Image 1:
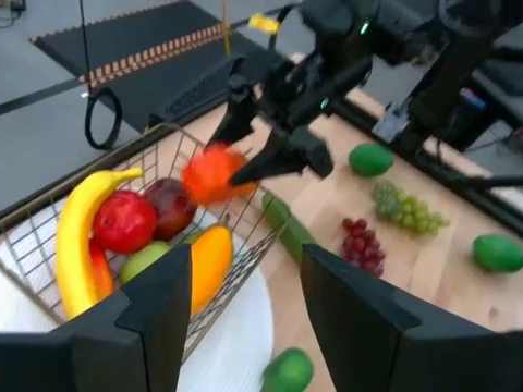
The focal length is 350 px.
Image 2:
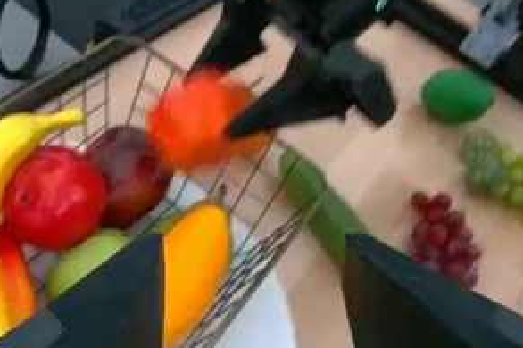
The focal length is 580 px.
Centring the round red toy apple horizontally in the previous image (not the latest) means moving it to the right.
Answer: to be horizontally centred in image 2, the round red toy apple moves right.
